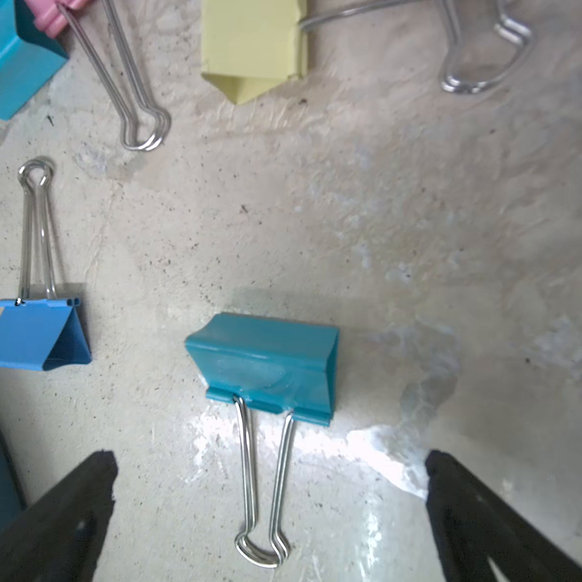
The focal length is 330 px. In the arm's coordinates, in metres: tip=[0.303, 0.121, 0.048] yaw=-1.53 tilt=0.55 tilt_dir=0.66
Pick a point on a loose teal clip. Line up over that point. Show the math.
Loose teal clip: pixel (263, 361)
Spot straight below the gripper: (302, 423)
Gap right in the image ≈ -0.007 m
Gap up in the image ≈ 0.028 m
Image right, in the arm's axes = (cos(yaw), sin(yaw)) = (cos(-1.53), sin(-1.53)) = (0.041, -0.999)
Image up, in the arm's axes = (-sin(yaw), cos(yaw)) = (0.999, 0.041)
Move = gap right × image right + gap up × image up = -0.007 × (0.041, -0.999) + 0.028 × (0.999, 0.041) = (0.028, 0.008) m
New position = tip + move = (0.303, 0.121) + (0.028, 0.008) = (0.331, 0.129) m
Length of the move = √(0.028² + 0.008²) = 0.029 m
Lined up already (within 0.02 m)? 0.029 ≥ 0.02, so no
